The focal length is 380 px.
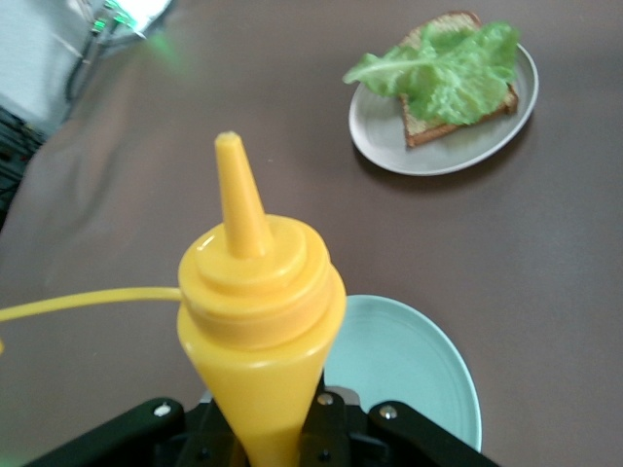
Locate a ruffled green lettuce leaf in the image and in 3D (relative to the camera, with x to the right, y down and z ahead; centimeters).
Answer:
[448,63], at (13.9, -17.8, 38.7)

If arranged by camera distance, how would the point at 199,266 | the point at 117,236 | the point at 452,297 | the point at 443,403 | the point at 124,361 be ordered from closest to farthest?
1. the point at 199,266
2. the point at 443,403
3. the point at 452,297
4. the point at 124,361
5. the point at 117,236

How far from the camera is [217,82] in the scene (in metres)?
0.654

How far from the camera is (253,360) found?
0.086m

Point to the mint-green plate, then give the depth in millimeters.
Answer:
(409,379), 324 millimeters

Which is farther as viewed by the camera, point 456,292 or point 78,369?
point 78,369

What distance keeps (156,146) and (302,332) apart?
0.652 meters

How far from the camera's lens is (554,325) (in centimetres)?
30.1

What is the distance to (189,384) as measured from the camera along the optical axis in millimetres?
425

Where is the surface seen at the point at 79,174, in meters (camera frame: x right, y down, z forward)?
(-0.455, -0.118, 0.724)

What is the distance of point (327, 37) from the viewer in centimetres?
57.8

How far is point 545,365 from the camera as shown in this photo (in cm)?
29.3

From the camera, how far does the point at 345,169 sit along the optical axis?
0.456 m

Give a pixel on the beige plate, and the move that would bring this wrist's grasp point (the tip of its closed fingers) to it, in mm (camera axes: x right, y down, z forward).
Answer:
(389,148), offset (99, -161, 273)

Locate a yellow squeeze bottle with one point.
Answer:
[259, 292]

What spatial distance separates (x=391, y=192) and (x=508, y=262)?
14.0 centimetres

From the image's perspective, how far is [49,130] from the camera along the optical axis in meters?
1.023

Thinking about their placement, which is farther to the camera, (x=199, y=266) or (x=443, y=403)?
(x=443, y=403)

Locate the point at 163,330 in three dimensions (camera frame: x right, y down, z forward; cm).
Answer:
(-19.1, 12.0, 47.5)

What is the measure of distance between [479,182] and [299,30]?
416mm

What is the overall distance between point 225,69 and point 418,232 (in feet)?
1.567
